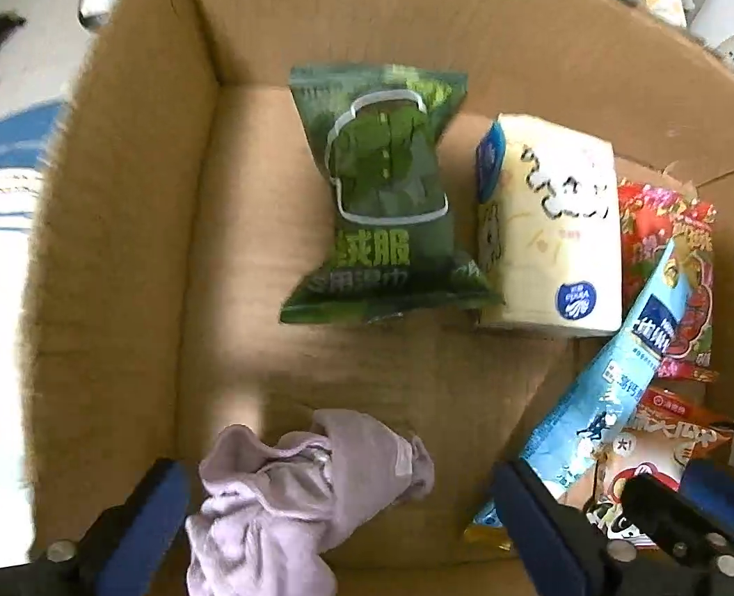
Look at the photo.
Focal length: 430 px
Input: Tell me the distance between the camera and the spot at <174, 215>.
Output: Around 15.9 cm
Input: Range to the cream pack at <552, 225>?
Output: Around 16.3 cm
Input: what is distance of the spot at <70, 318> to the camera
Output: Around 9.2 cm
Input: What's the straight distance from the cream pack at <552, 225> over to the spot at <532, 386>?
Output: Around 8.2 cm
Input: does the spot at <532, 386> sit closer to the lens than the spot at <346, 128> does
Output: No
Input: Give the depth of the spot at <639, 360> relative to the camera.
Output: Around 15.8 cm
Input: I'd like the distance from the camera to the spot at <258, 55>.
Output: Around 16.9 cm
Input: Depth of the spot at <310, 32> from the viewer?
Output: Around 15.6 cm
